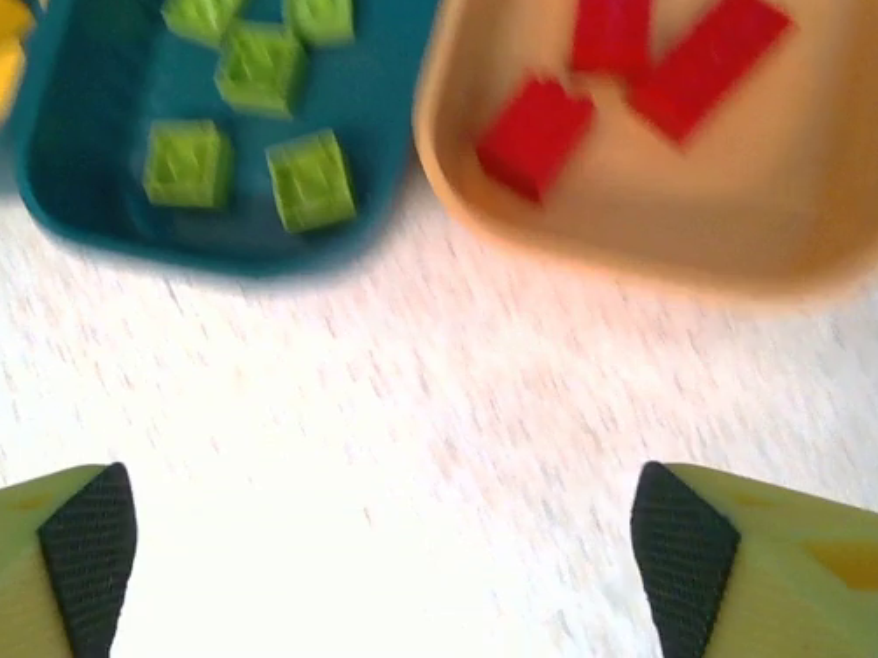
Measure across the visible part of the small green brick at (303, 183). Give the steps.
Physical span ≈ 3.5 cm
Opposite edges: (273, 191), (349, 172)
Span in the image = √((349 − 273)² + (191 − 172)²) = 78 px
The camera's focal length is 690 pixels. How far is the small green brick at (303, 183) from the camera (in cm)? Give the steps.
Distance = focal length × physical span / span in the image = 690 × 3.5 / 78 = 31.0 cm
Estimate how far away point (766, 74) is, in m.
0.285
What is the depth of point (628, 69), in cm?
28.3
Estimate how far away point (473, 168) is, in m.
0.294
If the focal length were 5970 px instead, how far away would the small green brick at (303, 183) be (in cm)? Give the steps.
Distance = focal length × physical span / span in the image = 5970 × 3.5 / 78 = 267.9 cm
